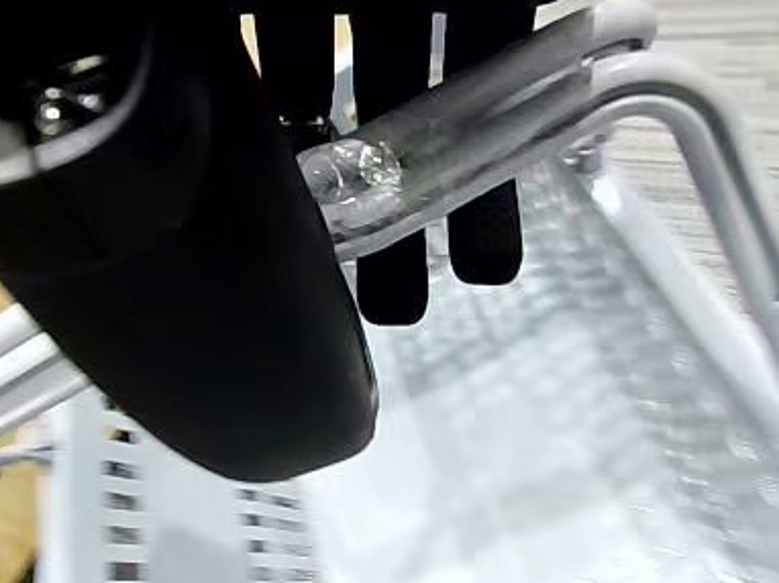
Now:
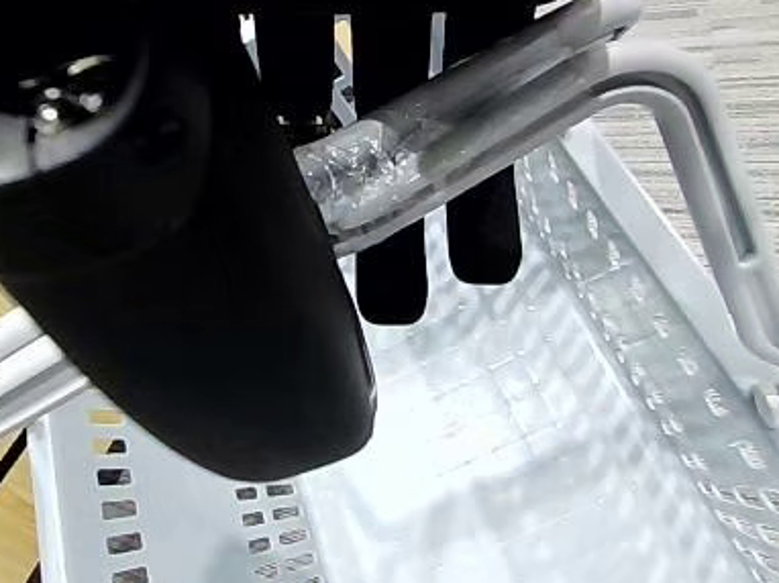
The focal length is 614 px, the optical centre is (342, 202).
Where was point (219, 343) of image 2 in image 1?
on the gripper
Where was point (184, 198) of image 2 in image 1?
on the gripper
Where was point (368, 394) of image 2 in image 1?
on the gripper
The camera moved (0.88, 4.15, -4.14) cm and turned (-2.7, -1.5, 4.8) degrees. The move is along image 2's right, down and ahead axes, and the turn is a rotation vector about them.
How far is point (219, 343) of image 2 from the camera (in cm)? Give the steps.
In image 1: it moves with the camera, so can't triangulate
Depth ≈ 7.4 cm
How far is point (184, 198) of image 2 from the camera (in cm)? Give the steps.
In image 1: it moves with the camera, so can't triangulate
Depth ≈ 6.2 cm
